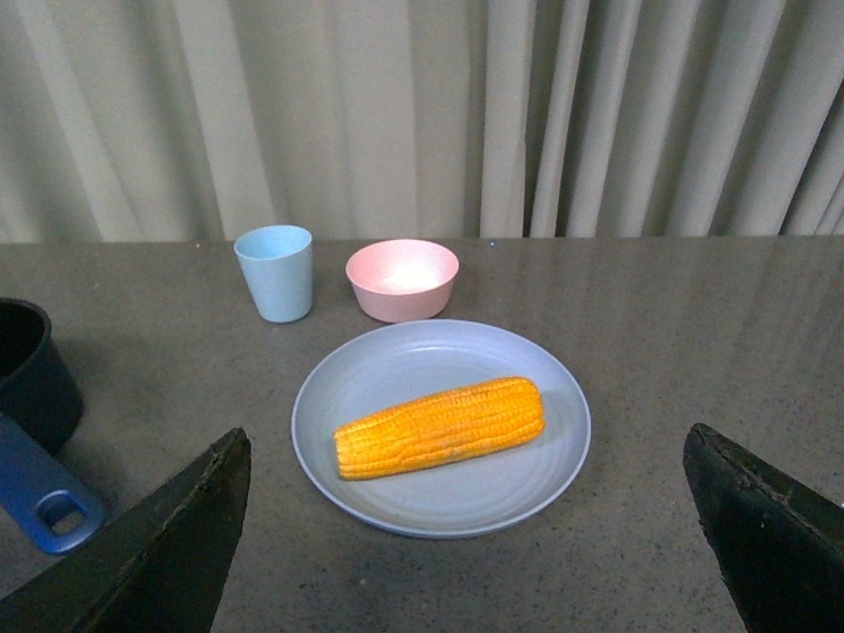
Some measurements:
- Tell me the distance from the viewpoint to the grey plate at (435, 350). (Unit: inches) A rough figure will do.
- About 19in.
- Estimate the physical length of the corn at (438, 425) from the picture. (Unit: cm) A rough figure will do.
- About 15cm.
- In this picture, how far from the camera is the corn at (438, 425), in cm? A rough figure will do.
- About 36cm.
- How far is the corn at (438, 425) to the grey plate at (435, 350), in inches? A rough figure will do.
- About 5in.
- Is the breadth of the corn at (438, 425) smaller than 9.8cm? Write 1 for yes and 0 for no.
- 1
